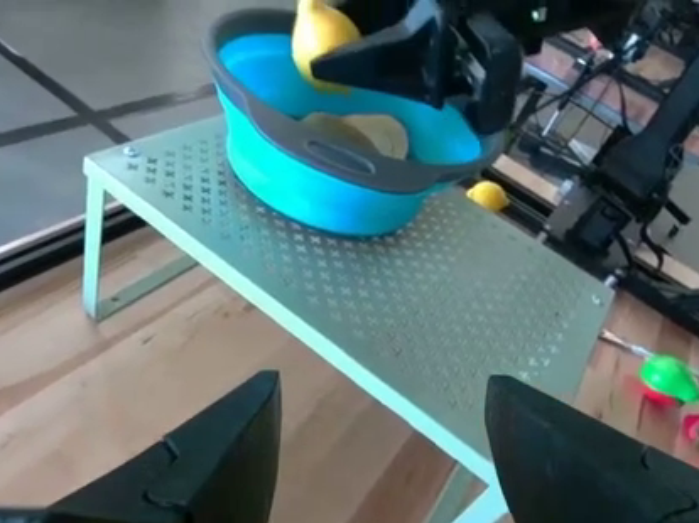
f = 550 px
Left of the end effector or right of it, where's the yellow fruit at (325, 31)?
left

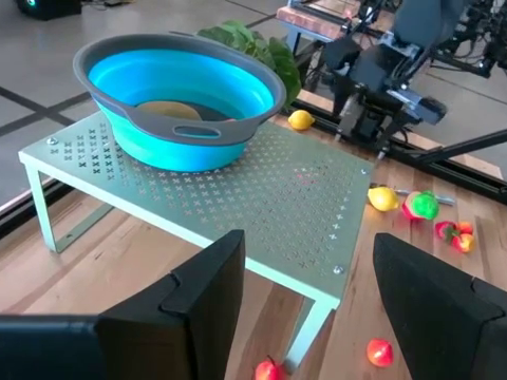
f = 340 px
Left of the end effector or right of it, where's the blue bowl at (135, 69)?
left

